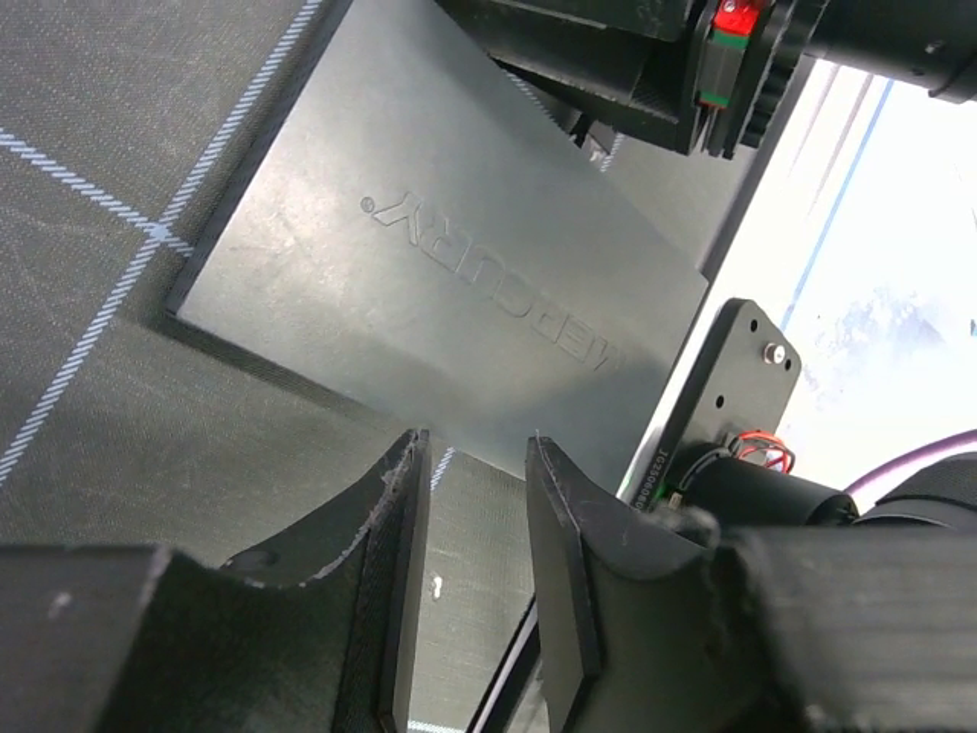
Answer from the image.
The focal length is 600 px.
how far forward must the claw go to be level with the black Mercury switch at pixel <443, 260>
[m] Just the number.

0.046

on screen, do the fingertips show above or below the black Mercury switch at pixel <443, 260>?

below

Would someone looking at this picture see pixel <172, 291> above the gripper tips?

yes

